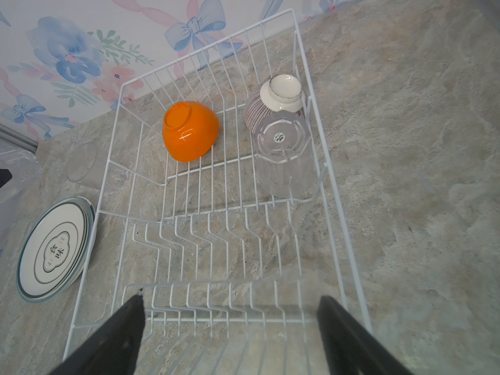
* **pre-approach gripper alignment for the orange bowl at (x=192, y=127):** left by 64 mm / up by 11 mm
* **lateral move to align with the dish rack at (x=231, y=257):** right by 4 mm
